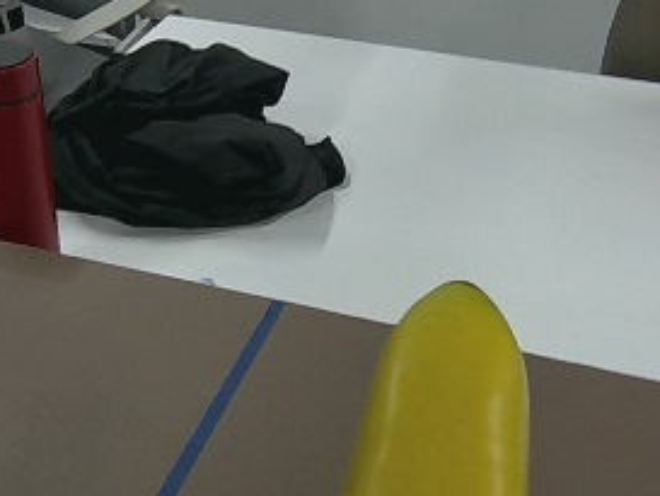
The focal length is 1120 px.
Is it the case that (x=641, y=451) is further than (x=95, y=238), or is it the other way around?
(x=95, y=238)

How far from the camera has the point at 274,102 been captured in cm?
104.1

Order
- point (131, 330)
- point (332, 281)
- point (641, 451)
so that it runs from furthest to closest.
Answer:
point (332, 281), point (131, 330), point (641, 451)

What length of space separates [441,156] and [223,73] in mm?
213

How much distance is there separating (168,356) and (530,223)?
0.405m

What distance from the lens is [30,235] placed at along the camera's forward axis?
2.520 feet

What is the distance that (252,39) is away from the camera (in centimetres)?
120.7

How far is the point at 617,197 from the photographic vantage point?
97.9 cm

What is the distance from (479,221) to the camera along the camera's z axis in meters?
0.961

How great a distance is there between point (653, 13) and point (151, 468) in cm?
91.8

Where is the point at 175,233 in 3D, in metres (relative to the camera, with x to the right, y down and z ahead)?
(-0.132, -0.012, 0.952)

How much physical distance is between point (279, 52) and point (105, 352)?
0.594m

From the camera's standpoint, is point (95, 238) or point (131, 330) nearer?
point (131, 330)

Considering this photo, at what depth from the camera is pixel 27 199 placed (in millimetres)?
751

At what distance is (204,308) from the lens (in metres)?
0.694

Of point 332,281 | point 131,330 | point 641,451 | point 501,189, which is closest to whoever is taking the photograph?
point 641,451

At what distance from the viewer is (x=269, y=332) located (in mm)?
674

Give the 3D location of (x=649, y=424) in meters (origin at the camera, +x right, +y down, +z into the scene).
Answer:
(0.168, 0.093, 0.609)

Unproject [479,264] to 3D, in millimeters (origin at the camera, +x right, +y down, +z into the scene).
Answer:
(121, 13, 917)

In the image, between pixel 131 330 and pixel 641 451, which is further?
pixel 131 330

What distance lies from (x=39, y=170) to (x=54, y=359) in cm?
14.9

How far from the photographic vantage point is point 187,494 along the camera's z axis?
579 millimetres

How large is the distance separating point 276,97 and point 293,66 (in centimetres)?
13.1
